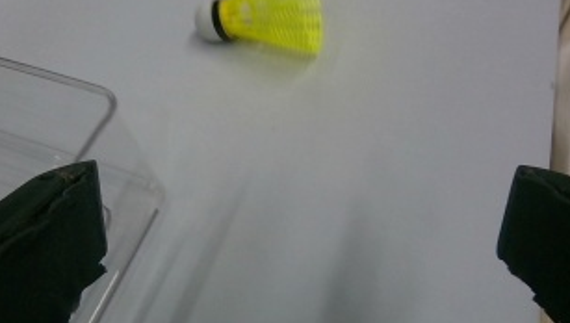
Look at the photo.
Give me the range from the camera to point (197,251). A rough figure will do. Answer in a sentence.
The depth is 20 centimeters.
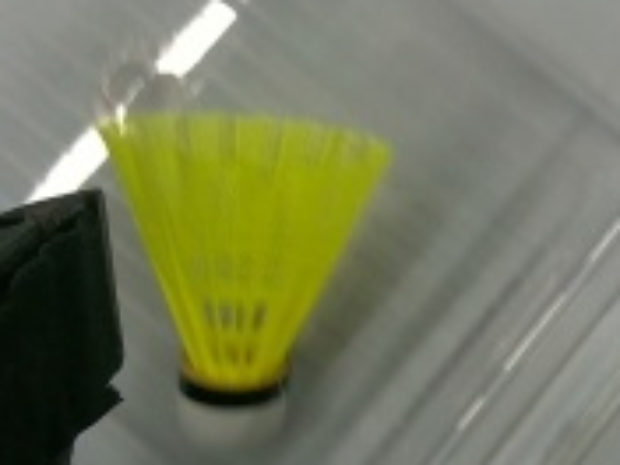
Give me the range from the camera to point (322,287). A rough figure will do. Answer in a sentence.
The depth is 21 centimeters.
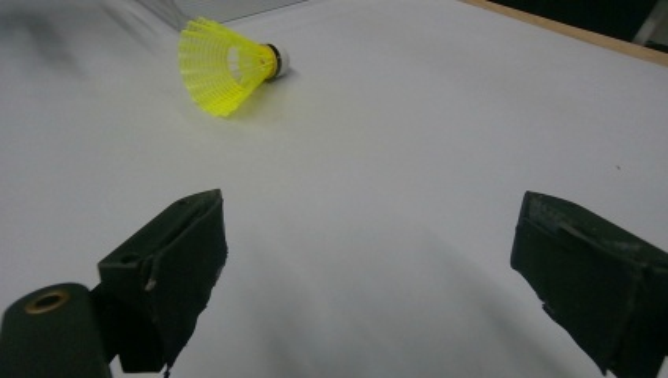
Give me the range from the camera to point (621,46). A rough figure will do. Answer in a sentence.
The depth is 32 centimeters.
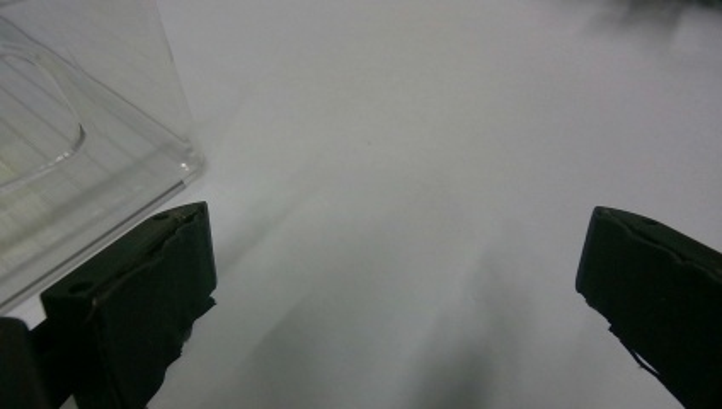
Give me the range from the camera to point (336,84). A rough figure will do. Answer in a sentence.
The depth is 20 centimeters.
